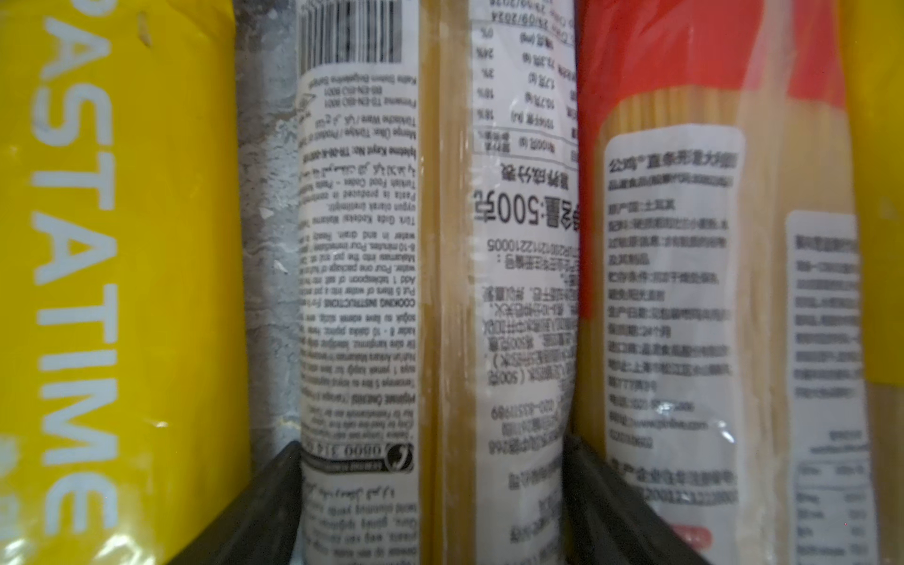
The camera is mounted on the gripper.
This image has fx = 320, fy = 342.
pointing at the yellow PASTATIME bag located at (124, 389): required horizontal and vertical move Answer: Left by 2.8 inches and up by 1.2 inches
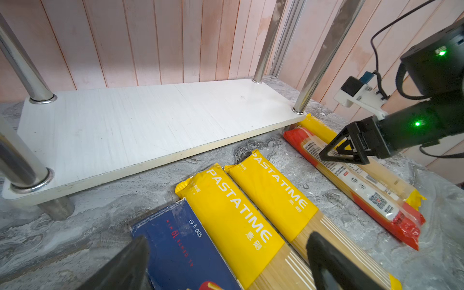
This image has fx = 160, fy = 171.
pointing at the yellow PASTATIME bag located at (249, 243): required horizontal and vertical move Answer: Right by 1.1 inches and down by 3.9 inches
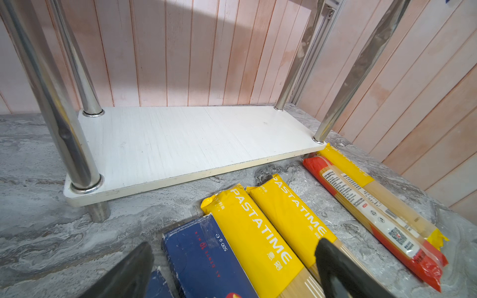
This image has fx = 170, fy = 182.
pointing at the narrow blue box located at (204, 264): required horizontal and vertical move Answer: Left by 1.3 inches and down by 4.0 inches
